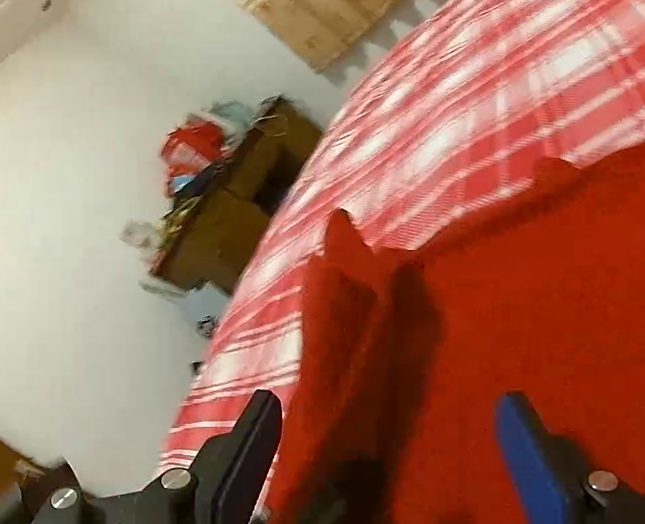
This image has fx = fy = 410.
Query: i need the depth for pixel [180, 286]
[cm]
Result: 214.0 centimeters
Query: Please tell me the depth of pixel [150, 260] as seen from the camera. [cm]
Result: 208.3 centimeters
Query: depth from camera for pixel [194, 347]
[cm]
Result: 212.4 centimeters
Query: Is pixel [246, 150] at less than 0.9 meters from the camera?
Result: no
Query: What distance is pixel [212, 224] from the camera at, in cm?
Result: 182.2 centimeters
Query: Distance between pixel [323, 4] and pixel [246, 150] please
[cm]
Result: 85.7 centimeters
